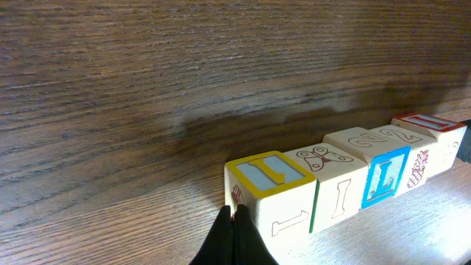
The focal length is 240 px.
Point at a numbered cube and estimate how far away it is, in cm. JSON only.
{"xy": [383, 152], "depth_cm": 11.7}
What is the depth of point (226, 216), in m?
0.081
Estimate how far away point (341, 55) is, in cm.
12.1
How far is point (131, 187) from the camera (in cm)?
9.4
